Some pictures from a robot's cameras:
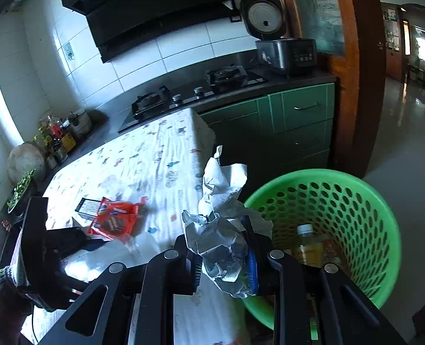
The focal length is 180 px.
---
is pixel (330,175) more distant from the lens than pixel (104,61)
no
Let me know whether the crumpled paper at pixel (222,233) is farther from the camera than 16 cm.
no
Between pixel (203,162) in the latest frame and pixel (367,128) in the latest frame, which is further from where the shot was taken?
It would be pixel (367,128) in the latest frame.
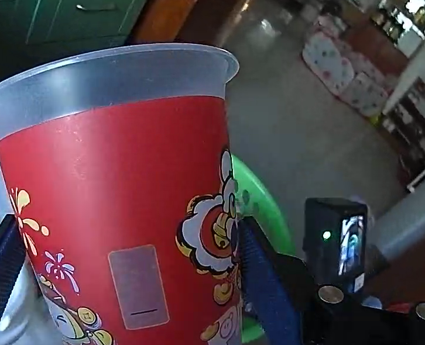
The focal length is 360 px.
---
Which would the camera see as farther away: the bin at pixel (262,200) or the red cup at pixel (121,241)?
The bin is the farther one.
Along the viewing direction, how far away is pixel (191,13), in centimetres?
Close to 102.1 cm.
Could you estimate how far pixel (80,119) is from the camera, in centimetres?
Approximately 7.9 cm.
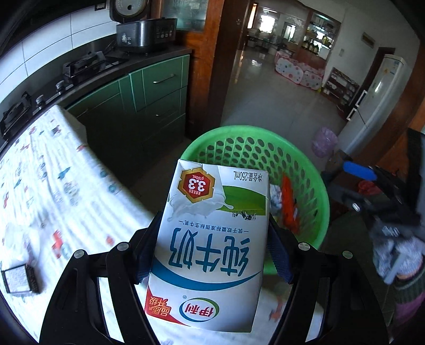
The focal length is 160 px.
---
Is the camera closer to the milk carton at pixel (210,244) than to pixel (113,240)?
yes
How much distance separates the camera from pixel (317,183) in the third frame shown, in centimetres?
26.8 cm or so.
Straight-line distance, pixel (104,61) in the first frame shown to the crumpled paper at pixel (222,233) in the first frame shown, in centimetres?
roughly 125.8 cm
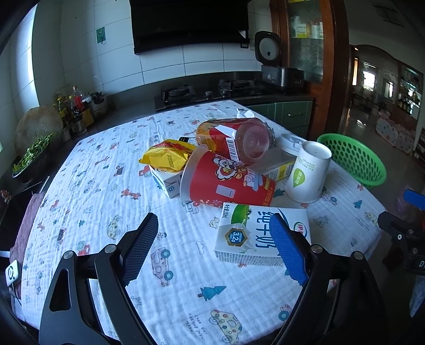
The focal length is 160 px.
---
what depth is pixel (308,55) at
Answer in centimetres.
Its depth is about 89.6 cm.
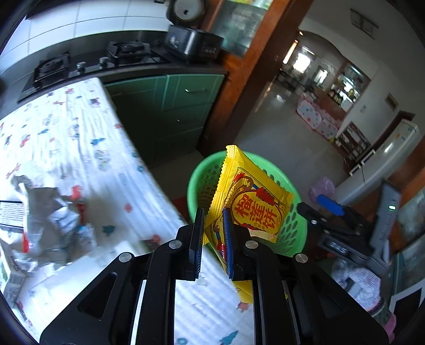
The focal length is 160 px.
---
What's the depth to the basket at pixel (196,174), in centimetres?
Roughly 29.3 cm.
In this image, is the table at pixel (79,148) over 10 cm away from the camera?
yes
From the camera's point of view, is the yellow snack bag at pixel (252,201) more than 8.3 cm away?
yes
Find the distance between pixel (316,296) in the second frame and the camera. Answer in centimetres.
The depth is 8.4 cm.
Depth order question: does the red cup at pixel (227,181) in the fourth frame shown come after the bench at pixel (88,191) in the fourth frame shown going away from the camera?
no
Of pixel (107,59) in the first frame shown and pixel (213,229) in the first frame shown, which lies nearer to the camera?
Should be pixel (213,229) in the first frame shown.
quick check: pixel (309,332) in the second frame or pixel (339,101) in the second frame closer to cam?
Going with pixel (309,332) in the second frame.
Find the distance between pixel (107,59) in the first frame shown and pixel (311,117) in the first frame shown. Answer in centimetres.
It's about 124.0 cm.
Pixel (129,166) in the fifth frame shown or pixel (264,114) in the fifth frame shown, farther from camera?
It's pixel (264,114) in the fifth frame shown.
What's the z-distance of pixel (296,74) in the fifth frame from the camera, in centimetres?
Approximately 428.0 cm.
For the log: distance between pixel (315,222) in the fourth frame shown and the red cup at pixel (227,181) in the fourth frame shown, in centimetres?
Somewhere around 15.1 cm.
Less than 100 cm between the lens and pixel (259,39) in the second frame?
no
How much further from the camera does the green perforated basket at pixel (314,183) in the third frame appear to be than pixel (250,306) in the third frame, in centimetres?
Close to 21.2 cm.
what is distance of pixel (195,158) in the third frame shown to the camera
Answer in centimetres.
About 27.5 cm.
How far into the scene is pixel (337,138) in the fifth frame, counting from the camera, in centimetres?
About 303.0 cm from the camera.
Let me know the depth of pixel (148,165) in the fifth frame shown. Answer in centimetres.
It's about 105.7 cm away.
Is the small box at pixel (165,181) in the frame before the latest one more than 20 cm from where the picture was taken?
yes
